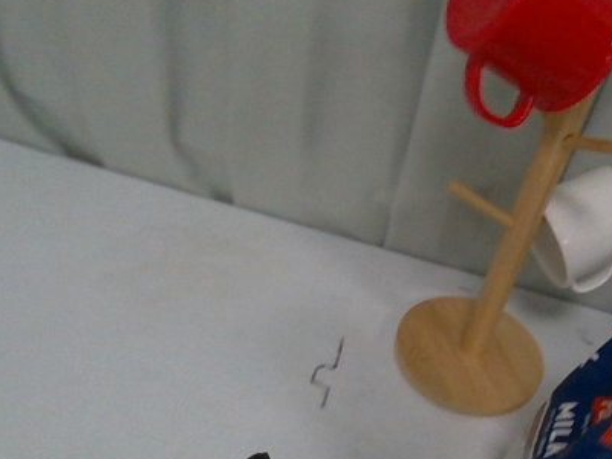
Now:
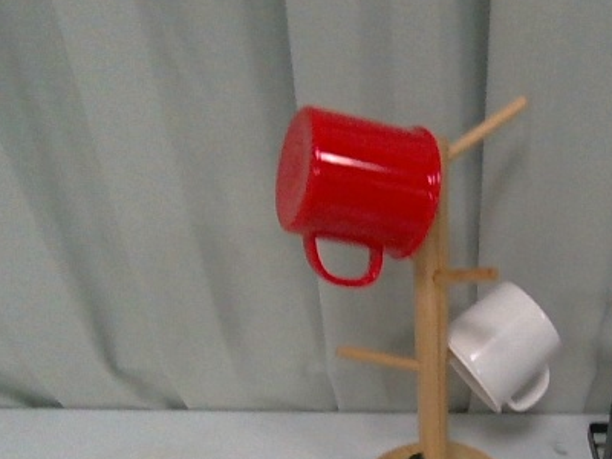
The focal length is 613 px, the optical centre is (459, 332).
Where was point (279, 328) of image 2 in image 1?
[360, 148]
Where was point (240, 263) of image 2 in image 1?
[346, 69]
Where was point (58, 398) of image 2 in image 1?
[104, 157]
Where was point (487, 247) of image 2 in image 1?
[599, 125]
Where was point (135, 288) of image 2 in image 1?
[226, 62]
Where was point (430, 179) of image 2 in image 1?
out of view
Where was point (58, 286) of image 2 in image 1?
[146, 36]
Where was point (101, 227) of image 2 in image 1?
out of view
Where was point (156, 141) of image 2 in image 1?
out of view
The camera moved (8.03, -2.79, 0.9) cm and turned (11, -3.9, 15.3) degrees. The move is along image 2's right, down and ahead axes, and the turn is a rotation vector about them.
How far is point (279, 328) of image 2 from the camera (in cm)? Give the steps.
Match in image 1: (360, 148)
Lens distortion: small
Corrected for the turn = (360, 148) rotated by (-11, 3.9, -15.3) degrees = (377, 296)
Disparity in x = 377 - 279 = 98 px
Pixels from centre = 377 - 459 = -82 px
Depth = (focal length * move right - pixels from centre * move ahead) / disparity = (613 * 8.03 - (-82) * 0.9) / 98 = (4922.39 - (-73.8)) / 98 = 4996.19 / 98 = 51.0 cm
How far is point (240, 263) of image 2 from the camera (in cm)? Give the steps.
Match in image 1: (346, 69)
Lens distortion: small
Corrected for the turn = (346, 69) rotated by (-11, 3.9, -15.3) degrees = (348, 231)
Disparity in x = 348 - 240 = 108 px
Pixels from centre = 348 - 459 = -111 px
Depth = (focal length * move right - pixels from centre * move ahead) / disparity = (613 * 8.03 - (-111) * 0.9) / 108 = (4922.39 - (-99.9)) / 108 = 5022.29 / 108 = 46.5 cm
